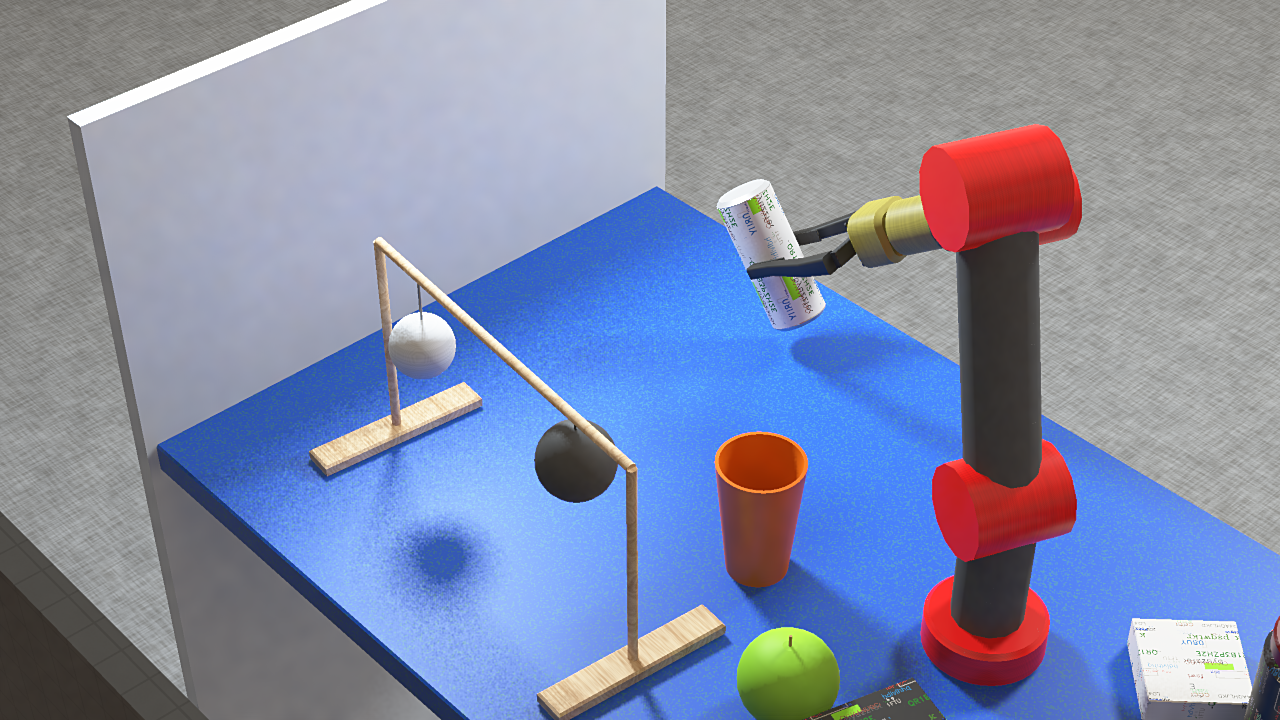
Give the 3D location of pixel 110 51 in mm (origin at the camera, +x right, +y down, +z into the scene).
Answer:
(-992, -578, 3810)

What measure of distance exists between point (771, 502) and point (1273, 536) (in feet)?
4.64

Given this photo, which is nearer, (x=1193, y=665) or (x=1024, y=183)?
(x=1024, y=183)

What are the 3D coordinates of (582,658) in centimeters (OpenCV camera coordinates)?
(-4.5, 23.3, 159.1)

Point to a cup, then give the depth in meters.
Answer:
[756,513], 1.590 meters

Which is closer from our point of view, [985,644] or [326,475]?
[985,644]

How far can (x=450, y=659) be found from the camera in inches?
62.61

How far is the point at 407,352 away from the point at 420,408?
0.17 metres

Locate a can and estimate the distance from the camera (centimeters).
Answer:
(767, 242), 183.0 centimeters

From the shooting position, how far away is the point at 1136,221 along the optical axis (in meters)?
3.36

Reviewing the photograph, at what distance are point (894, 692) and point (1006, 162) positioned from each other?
0.41 meters

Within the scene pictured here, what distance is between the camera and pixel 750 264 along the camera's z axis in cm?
184.5

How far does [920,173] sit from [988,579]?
0.32 metres

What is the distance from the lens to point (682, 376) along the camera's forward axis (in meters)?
1.87

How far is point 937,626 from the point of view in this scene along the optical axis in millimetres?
1568

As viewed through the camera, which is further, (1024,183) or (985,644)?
(985,644)

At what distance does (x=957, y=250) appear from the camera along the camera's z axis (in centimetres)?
139.4

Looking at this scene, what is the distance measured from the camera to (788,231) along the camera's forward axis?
6.043 ft

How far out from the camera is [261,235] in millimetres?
1764
